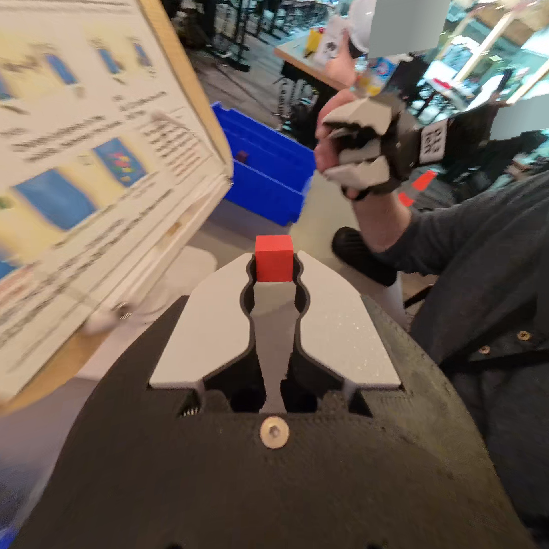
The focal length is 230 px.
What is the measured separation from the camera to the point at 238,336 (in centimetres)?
7.6

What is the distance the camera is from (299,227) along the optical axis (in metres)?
0.565

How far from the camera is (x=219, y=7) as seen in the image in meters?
4.091

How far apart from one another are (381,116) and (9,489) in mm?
498

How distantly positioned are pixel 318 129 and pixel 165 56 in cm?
17.4

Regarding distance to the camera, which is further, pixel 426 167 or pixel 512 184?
pixel 426 167

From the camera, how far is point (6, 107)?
12.9 centimetres

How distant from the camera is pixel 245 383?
7.5cm

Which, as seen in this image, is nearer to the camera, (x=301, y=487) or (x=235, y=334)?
(x=301, y=487)

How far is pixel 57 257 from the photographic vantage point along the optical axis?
141mm

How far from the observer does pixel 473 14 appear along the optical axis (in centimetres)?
445.3

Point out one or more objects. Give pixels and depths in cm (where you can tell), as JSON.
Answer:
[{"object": "red cube", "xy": [274, 258], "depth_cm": 12.2}, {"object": "purple cube", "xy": [242, 155]}]

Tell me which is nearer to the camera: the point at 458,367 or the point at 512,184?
the point at 458,367

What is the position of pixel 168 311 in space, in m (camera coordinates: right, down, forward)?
(-0.039, 0.014, 0.086)

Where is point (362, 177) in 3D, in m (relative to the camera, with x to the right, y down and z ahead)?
(0.089, -0.099, 0.235)

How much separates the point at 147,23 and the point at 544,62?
285.81 inches

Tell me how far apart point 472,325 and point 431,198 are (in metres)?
3.546

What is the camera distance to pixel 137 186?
0.192 meters
